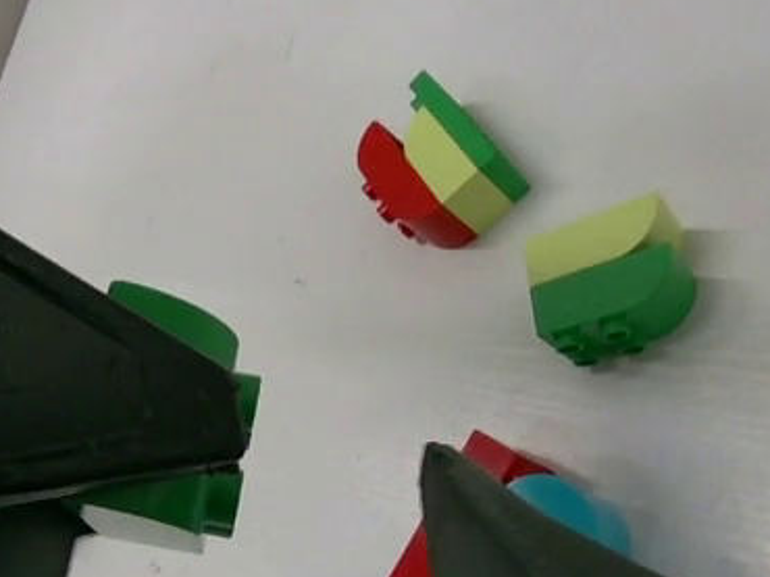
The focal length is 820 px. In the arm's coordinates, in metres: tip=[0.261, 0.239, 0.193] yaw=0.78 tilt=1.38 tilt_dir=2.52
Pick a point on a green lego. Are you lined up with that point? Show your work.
Green lego: at (600, 313)
Spot straight below the gripper: (246, 465)
Offset right in the picture ≈ 0.022 m
Offset up in the picture ≈ 0.082 m
Picture right, in the arm's axes = (cos(yaw), sin(yaw)) = (cos(0.78), sin(0.78)) = (0.711, 0.703)
Picture up, in the arm's axes = (-sin(yaw), cos(yaw)) = (-0.703, 0.711)
Move = offset right × picture right + offset up × picture up = 0.022 × (0.711, 0.703) + 0.082 × (-0.703, 0.711) = (-0.042, 0.074) m
New position = tip + move = (0.261, 0.239) + (-0.042, 0.074) = (0.219, 0.313) m
Distance to move = √((-0.042)² + 0.074²) = 0.085 m
Lined up (within 0.02 m)? 0.085 ≥ 0.02, so no
